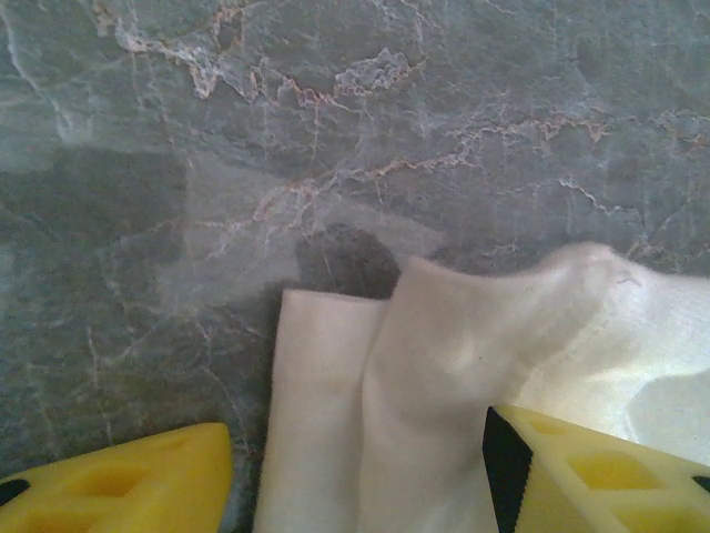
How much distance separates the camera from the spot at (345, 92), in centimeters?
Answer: About 9.9 cm from the camera.
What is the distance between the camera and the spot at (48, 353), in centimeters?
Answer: 7.7 cm from the camera.
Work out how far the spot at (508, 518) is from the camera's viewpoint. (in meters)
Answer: 0.084 m.
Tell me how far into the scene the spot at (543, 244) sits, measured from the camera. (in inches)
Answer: 5.4 in, roughly.
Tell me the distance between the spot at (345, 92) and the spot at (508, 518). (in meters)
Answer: Roughly 0.095 m.
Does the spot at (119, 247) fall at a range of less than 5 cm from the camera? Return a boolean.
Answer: False
